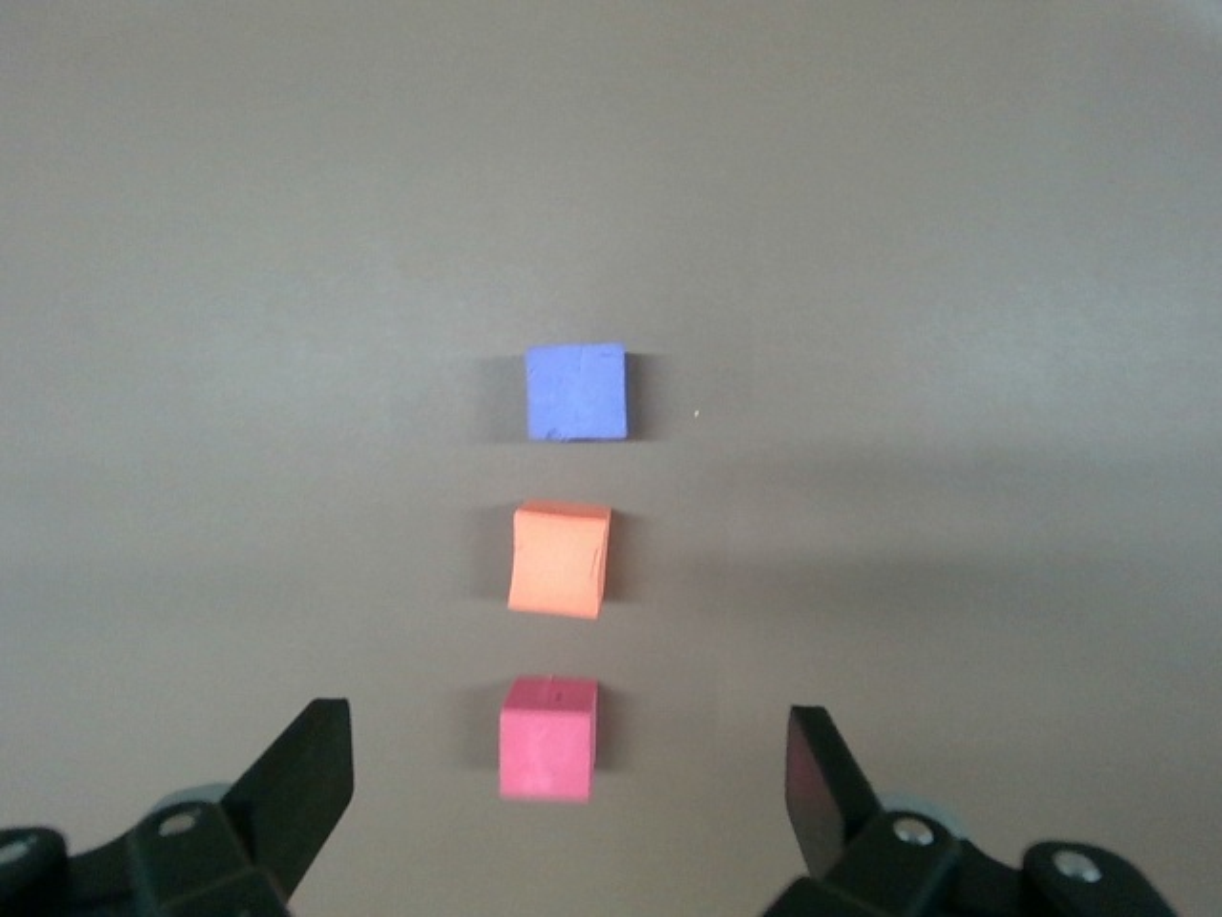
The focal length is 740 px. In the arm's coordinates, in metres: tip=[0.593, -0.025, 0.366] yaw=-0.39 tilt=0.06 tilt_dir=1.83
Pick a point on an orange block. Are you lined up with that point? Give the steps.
Orange block: at (558, 535)
Spot straight below the gripper: (622, 533)
Gap right in the image ~ -0.039 m
Gap up in the image ~ 0.006 m
Image right, in the arm's axes = (cos(yaw), sin(yaw)) = (cos(-0.39), sin(-0.39)) = (0.925, -0.380)
Image up, in the arm's axes = (-sin(yaw), cos(yaw)) = (0.380, 0.925)
Move = gap right * image right + gap up * image up = -0.039 * (0.925, -0.380) + 0.006 * (0.380, 0.925) = (-0.034, 0.020) m
Target = tip + move = (0.593, -0.025) + (-0.034, 0.020) = (0.559, -0.005) m
Length of the move = sqrt((-0.034)**2 + 0.020**2) = 0.039 m
Lined up (within 0.02 m)? 0.039 >= 0.02, so no
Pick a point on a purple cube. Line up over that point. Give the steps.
Purple cube: at (575, 381)
Spot straight below the gripper: (622, 533)
Gap right in the image ~ -0.026 m
Gap up in the image ~ 0.104 m
Image right, in the arm's axes = (cos(yaw), sin(yaw)) = (cos(-0.39), sin(-0.39)) = (0.925, -0.380)
Image up, in the arm's axes = (-sin(yaw), cos(yaw)) = (0.380, 0.925)
Move = gap right * image right + gap up * image up = -0.026 * (0.925, -0.380) + 0.104 * (0.380, 0.925) = (0.015, 0.106) m
Target = tip + move = (0.593, -0.025) + (0.015, 0.106) = (0.608, 0.081) m
Length of the move = sqrt(0.015**2 + 0.106**2) = 0.107 m
Lined up to begin with (within 0.02 m)? 0.107 >= 0.02, so no
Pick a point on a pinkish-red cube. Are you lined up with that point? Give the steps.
Pinkish-red cube: at (548, 715)
Spot straight below the gripper: (622, 533)
Gap right in the image ~ -0.048 m
Gap up in the image ~ -0.112 m
Image right, in the arm's axes = (cos(yaw), sin(yaw)) = (cos(-0.39), sin(-0.39)) = (0.925, -0.380)
Image up, in the arm's axes = (-sin(yaw), cos(yaw)) = (0.380, 0.925)
Move = gap right * image right + gap up * image up = -0.048 * (0.925, -0.380) + (-0.112) * (0.380, 0.925) = (-0.087, -0.085) m
Target = tip + move = (0.593, -0.025) + (-0.087, -0.085) = (0.506, -0.110) m
Length of the move = sqrt((-0.087)**2 + (-0.085)**2) = 0.122 m
Lined up (within 0.02 m)? 0.122 >= 0.02, so no
